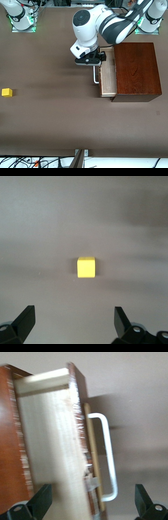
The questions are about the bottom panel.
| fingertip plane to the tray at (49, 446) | 0.108 m |
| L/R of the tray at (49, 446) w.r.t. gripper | Left |
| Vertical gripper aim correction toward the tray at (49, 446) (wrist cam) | Up |
